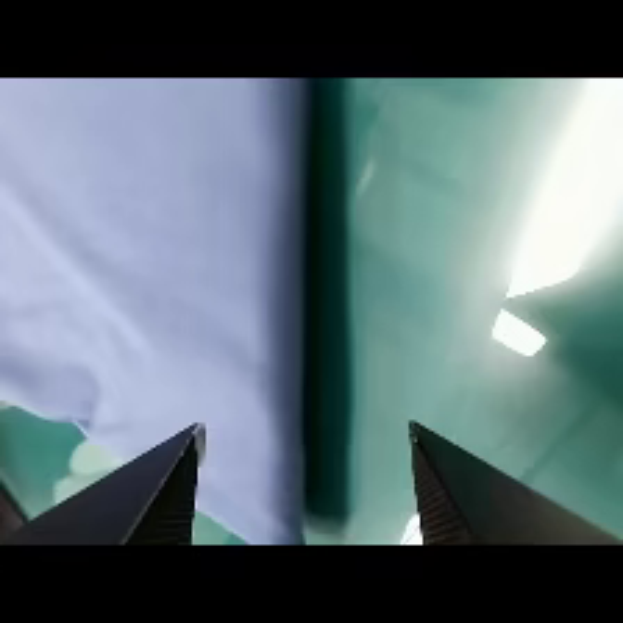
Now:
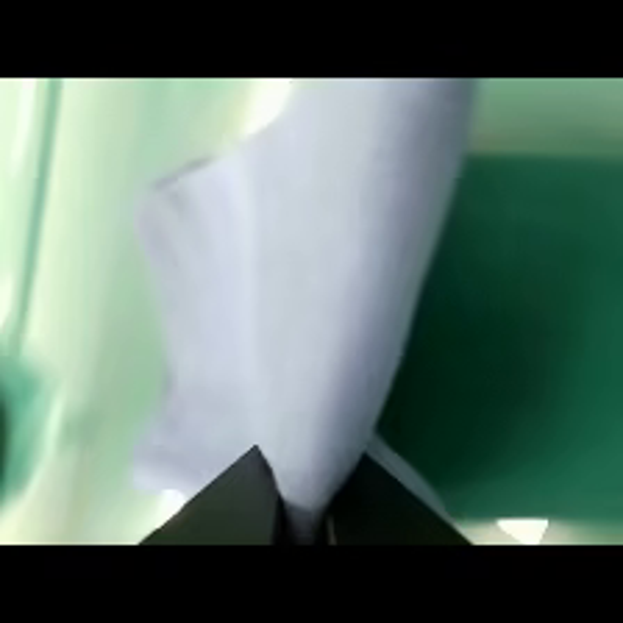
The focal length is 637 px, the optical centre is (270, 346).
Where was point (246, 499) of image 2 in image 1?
on the gripper
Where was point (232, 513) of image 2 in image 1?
on the gripper
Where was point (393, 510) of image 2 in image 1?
on the gripper
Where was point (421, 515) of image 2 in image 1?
on the gripper
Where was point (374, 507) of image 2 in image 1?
on the gripper
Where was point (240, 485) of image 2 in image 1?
on the gripper
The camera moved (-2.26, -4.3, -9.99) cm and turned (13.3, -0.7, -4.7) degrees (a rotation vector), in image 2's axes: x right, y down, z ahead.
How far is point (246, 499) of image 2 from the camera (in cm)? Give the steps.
In image 1: it moves with the camera, so can't triangulate
Estimated depth ≈ 12.1 cm
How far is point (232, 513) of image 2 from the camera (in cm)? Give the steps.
In image 1: it moves with the camera, so can't triangulate
Estimated depth ≈ 11.5 cm
